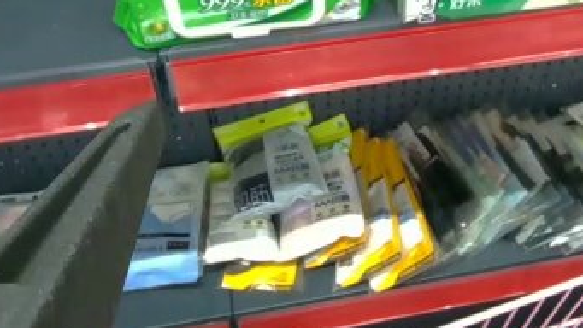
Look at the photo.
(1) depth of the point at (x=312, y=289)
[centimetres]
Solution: 73.2 centimetres
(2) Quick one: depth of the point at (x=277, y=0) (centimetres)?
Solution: 39.7 centimetres
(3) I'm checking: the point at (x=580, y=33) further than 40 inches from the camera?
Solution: no
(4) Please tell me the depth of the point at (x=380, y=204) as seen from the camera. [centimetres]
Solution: 75.2 centimetres
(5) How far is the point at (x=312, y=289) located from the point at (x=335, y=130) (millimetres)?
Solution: 234 millimetres
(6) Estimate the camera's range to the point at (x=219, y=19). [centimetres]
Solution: 40.4 centimetres
